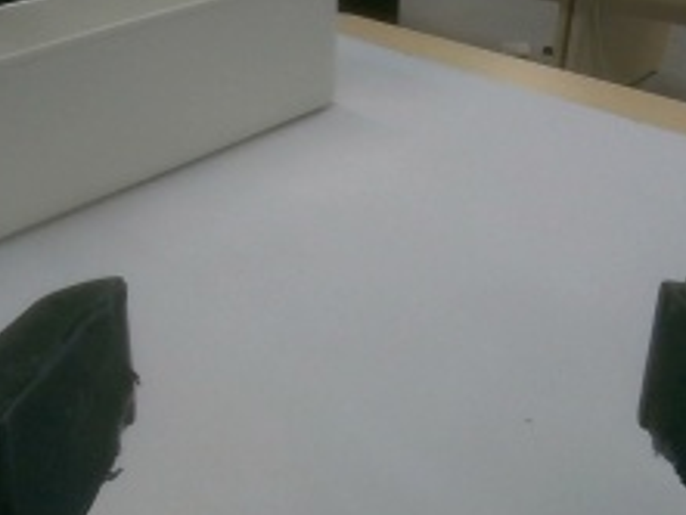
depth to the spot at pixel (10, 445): 0.063 m.
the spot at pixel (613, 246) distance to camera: 0.328 m.
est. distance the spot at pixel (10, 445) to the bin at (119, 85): 0.320 m.
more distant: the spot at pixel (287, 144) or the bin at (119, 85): The spot at pixel (287, 144).
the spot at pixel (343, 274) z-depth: 0.320 m.
